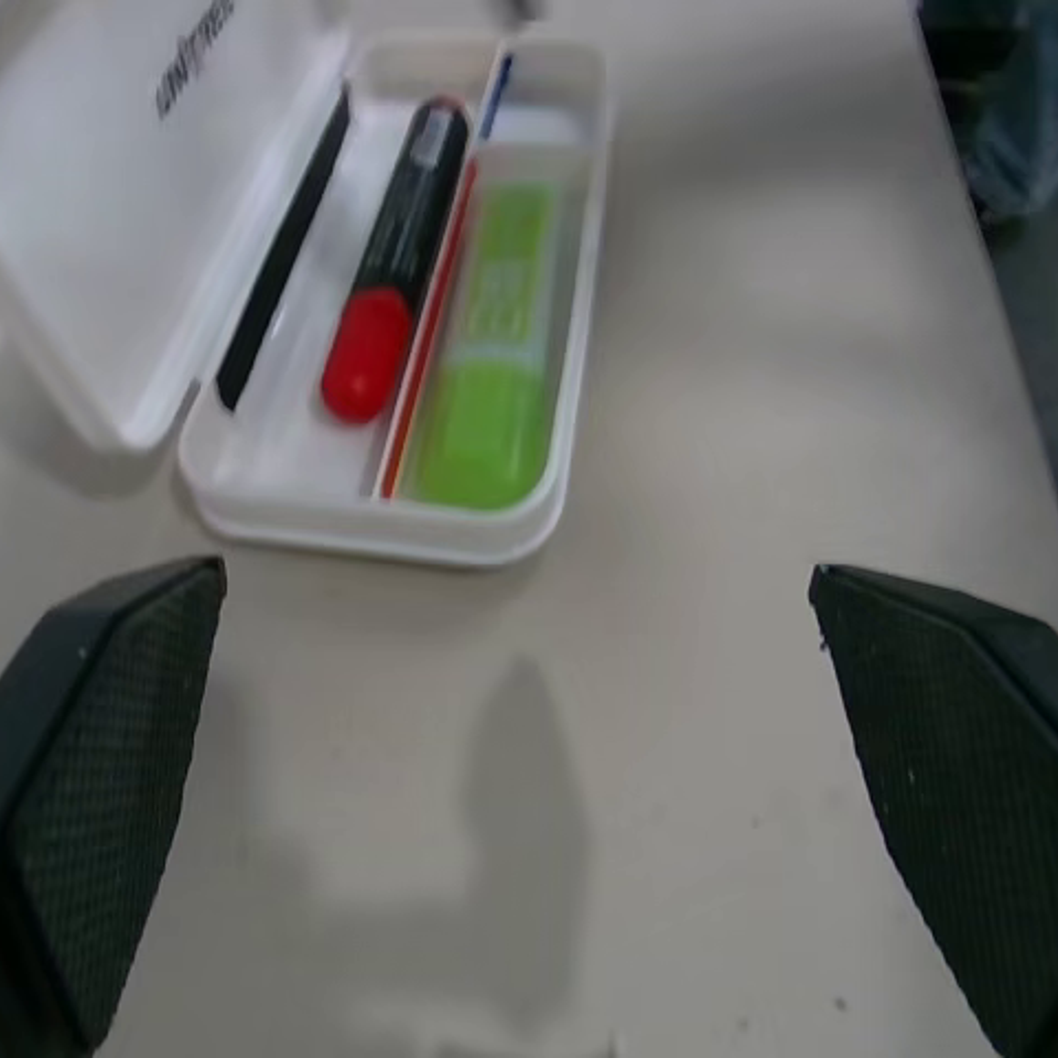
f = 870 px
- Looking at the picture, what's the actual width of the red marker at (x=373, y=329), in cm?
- Approximately 1.9cm.
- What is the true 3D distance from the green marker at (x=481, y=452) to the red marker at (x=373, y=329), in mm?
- They're about 50mm apart.
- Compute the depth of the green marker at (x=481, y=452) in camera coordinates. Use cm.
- Maybe 20.3cm.
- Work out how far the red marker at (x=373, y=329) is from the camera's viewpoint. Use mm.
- The depth is 226mm.
